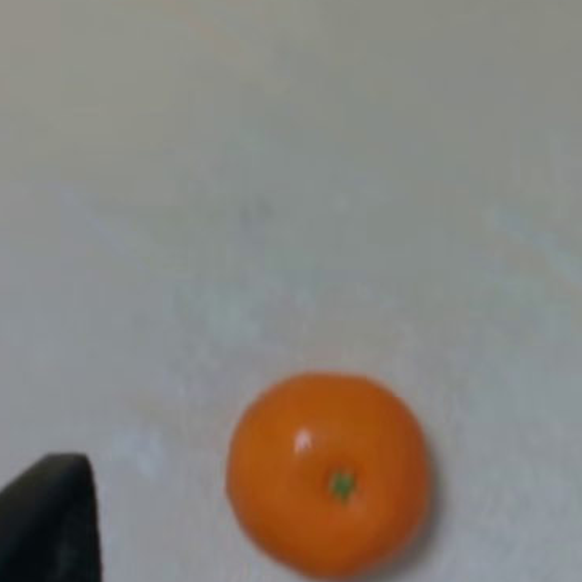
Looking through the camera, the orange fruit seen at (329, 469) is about 33.6 cm away.
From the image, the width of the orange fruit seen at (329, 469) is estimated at 7.2 cm.
